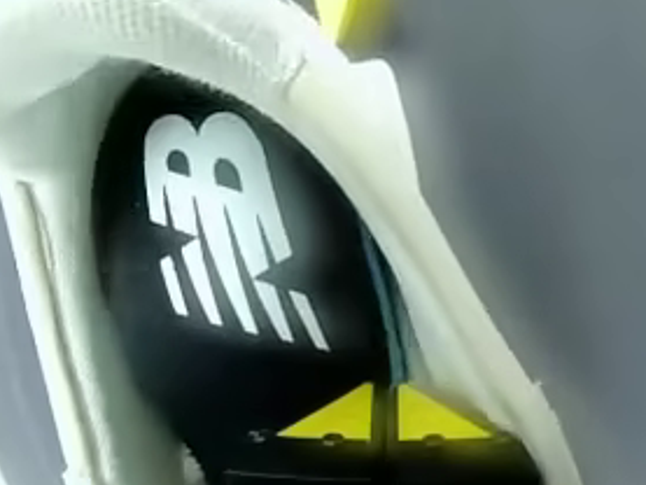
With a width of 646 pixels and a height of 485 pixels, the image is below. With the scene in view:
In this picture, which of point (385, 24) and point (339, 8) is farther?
point (385, 24)

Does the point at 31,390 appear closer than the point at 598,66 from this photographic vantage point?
No

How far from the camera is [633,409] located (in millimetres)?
150

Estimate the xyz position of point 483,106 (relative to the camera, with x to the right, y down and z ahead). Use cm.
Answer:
(4.9, -4.2, 14.3)

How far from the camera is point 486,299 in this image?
15.3cm

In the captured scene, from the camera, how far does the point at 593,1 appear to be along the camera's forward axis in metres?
0.129

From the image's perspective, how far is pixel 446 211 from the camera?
0.494 feet

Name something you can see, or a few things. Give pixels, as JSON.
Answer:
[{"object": "insole", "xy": [225, 245]}, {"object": "padded white collar", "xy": [108, 24]}]

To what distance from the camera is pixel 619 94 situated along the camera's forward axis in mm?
133

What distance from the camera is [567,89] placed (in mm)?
136

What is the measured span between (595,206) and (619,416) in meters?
0.081

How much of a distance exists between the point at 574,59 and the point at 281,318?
0.389ft

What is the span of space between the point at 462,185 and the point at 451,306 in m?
0.069

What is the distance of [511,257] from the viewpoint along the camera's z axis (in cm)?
14.9

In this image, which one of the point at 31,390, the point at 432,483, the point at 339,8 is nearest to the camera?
the point at 432,483

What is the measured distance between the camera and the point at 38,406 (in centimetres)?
20.2

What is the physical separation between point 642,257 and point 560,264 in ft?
0.100

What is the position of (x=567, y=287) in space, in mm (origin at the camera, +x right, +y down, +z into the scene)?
(79, 16, 147)
